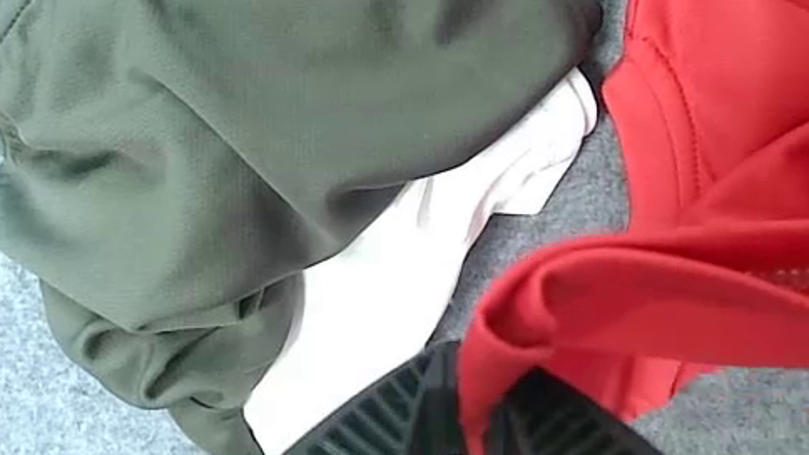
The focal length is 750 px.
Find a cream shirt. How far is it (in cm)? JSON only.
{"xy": [408, 286], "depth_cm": 23.9}
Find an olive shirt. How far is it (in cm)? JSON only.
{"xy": [251, 84], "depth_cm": 21.1}
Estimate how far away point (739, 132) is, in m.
0.23
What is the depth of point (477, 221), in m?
0.24
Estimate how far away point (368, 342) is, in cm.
24.6
